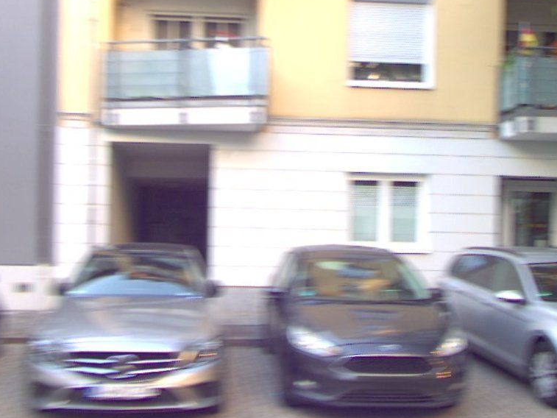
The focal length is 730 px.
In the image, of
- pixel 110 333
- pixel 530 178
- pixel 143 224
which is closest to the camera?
pixel 110 333

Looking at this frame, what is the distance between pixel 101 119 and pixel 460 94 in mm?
6163

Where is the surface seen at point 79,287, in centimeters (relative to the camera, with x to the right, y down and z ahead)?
(-210, 79, 755)

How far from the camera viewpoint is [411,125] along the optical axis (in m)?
12.8

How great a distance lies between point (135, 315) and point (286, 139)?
6.54 metres

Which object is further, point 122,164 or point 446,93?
point 122,164

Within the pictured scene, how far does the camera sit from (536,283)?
8031 mm

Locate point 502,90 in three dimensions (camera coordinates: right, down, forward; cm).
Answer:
(384, -195, 1299)

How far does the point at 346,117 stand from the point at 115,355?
7.46 metres

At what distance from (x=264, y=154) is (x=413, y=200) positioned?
276 centimetres

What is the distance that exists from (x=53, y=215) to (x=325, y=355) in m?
7.11

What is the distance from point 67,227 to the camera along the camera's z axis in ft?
39.7

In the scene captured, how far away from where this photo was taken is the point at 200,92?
11.8m

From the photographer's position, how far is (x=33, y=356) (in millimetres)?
6198

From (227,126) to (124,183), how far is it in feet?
12.5

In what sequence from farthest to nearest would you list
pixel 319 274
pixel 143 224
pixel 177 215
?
pixel 177 215
pixel 143 224
pixel 319 274

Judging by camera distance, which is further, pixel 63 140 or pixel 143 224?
pixel 143 224

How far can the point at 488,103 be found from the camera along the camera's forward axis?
13017 millimetres

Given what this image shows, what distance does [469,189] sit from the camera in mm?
12905

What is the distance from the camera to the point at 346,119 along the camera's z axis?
1266 cm

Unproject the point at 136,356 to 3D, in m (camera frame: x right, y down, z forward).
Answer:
(-1.19, 1.18, 5.98)

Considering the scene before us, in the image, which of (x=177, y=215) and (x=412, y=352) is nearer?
(x=412, y=352)

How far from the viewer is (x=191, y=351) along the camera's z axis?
6.25m
